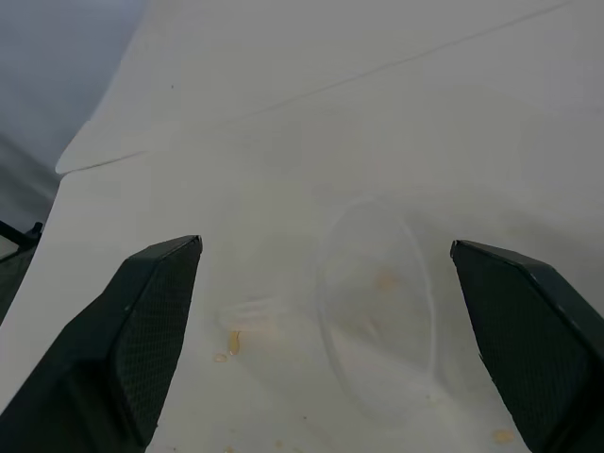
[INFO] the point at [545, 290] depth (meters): 0.066
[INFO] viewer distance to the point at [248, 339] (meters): 0.140
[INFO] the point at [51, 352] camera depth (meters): 0.057
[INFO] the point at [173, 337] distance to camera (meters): 0.078
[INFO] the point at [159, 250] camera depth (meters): 0.081
